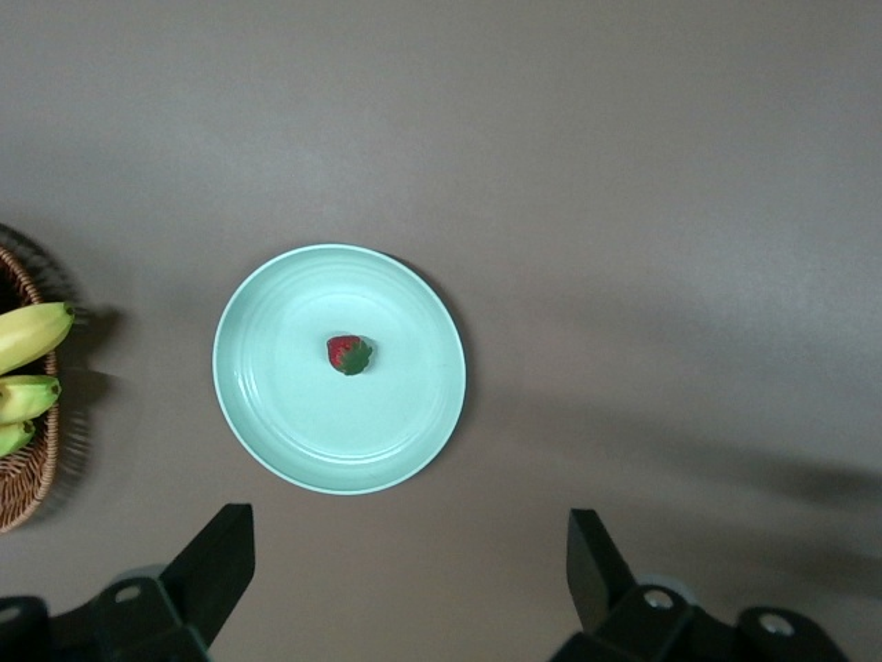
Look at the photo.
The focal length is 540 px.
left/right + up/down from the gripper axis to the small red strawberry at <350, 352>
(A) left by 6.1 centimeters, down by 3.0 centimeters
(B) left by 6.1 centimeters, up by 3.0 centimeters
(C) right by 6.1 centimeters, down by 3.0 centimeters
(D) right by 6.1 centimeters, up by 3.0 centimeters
B
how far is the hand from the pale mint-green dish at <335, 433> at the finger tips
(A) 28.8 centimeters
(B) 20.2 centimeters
A
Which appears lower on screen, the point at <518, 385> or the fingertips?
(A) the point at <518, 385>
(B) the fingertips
B
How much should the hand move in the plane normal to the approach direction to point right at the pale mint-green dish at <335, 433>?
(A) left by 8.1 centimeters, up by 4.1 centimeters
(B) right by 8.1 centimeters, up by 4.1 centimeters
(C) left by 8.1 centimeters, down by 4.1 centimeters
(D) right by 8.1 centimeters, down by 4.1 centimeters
C
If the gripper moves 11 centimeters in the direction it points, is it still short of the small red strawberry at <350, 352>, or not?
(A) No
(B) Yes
B
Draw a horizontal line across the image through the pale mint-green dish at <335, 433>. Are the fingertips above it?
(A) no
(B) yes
A
